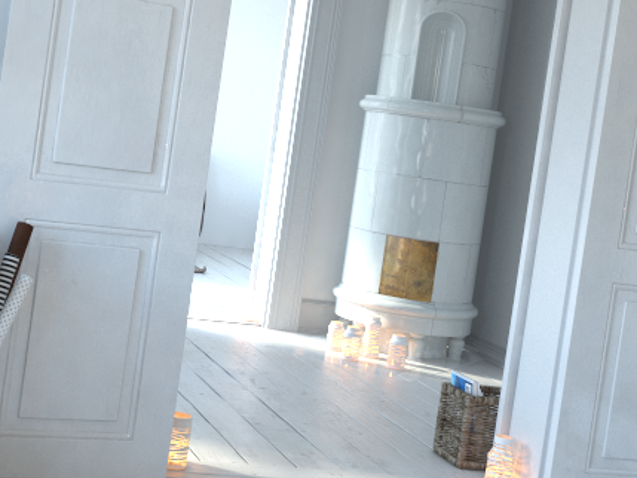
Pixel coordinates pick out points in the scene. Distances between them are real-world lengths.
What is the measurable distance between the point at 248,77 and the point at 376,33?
13.2 ft

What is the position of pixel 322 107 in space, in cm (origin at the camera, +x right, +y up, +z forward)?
(2, 72, 724)

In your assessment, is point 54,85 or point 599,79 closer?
point 54,85

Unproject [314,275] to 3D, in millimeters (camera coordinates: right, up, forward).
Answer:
(-29, -200, 7407)

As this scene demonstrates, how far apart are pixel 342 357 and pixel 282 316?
2.35ft

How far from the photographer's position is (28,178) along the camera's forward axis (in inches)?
144

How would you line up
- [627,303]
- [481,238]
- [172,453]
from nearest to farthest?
[172,453], [627,303], [481,238]

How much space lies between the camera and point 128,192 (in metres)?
3.80

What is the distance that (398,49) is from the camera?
7.00m

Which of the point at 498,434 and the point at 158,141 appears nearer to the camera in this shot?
the point at 158,141

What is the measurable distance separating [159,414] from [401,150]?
3248 millimetres

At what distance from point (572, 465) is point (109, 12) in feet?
6.90

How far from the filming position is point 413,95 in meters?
6.97

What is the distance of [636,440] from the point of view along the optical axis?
14.8ft

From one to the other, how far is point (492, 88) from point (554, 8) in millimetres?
558

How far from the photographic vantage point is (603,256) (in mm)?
4386

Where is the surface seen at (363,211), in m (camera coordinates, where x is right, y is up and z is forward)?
(0.23, 0.15, 7.07)

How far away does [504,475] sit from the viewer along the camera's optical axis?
180 inches

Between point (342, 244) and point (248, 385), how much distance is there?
73.8 inches

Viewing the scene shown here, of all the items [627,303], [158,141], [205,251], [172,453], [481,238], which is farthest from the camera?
[205,251]

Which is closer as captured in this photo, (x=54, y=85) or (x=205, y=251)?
(x=54, y=85)

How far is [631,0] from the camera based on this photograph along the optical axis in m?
4.30

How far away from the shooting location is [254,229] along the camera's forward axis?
11.4m
